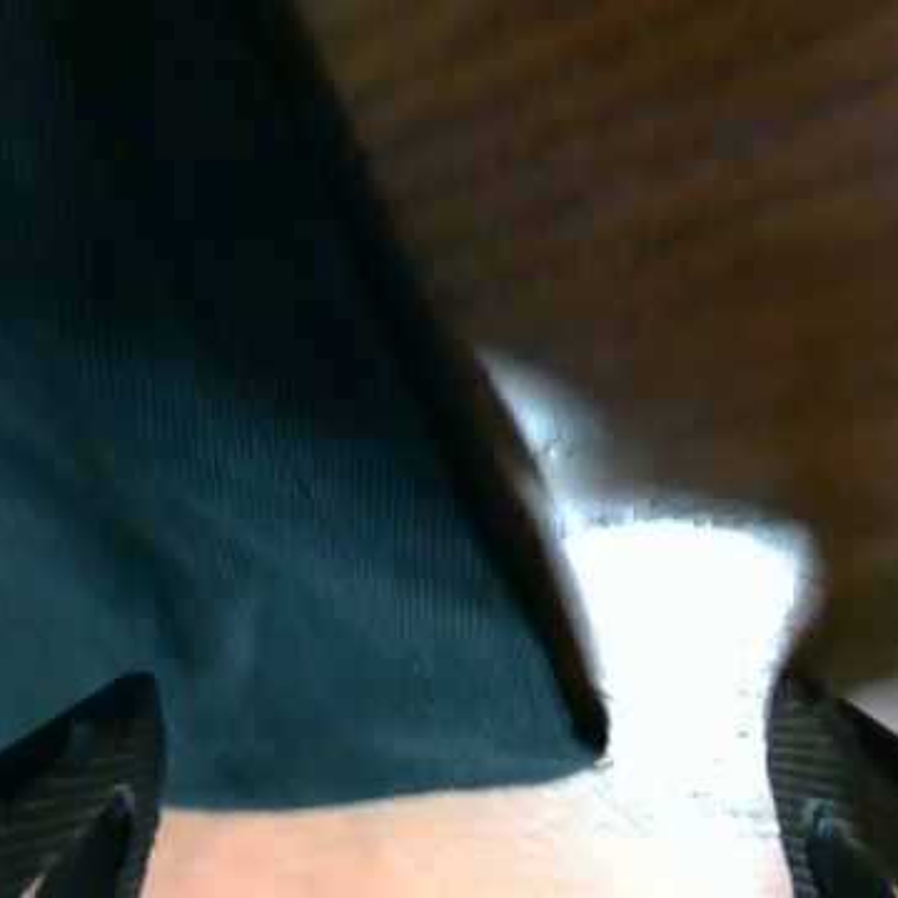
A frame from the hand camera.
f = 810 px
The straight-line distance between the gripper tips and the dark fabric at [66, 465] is 57 mm.
